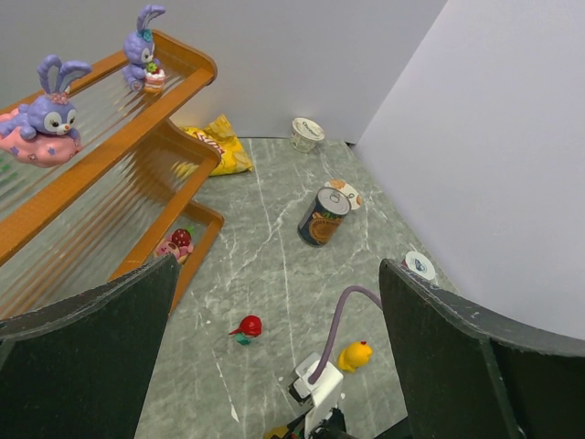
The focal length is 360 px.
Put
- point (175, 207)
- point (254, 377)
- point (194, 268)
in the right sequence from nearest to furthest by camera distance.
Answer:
point (175, 207)
point (254, 377)
point (194, 268)

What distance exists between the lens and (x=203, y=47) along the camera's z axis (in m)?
0.697

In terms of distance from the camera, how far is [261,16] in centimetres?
69.4

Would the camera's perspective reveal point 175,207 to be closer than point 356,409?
Yes

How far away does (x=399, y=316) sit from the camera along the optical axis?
11.9cm

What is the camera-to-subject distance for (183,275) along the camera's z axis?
576 mm

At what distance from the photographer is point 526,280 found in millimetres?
768

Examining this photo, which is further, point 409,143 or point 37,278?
point 409,143

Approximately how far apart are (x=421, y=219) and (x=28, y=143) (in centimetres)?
88.9

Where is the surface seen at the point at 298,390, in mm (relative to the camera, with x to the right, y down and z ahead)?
(8, 179, 379)

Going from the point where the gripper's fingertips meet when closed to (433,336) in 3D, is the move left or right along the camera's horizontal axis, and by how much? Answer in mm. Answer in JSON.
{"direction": "right", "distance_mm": 42}

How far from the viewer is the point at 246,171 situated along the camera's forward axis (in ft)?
2.746

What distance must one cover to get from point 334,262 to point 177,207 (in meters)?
0.377

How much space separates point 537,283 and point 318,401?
0.624 metres

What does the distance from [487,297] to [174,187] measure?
744 millimetres

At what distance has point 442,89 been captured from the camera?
87.1 cm

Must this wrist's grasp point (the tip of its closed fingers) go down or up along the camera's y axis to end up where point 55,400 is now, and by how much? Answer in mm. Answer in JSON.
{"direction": "down", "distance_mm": 20}

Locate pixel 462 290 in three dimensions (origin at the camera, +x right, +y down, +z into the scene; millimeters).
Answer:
(431, 172, 893)

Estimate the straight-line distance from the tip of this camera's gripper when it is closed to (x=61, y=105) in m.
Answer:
0.235

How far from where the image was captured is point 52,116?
0.266m

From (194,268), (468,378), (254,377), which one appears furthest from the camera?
(194,268)

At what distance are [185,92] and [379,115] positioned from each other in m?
0.740

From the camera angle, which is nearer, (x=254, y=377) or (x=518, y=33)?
(x=254, y=377)

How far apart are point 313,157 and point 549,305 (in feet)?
2.097

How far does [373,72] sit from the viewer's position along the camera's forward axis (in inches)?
36.35

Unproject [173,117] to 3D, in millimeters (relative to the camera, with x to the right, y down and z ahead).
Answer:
(-265, -234, 801)

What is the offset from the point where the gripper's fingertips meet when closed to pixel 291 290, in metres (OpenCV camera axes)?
(0.005, 0.109, 0.517)
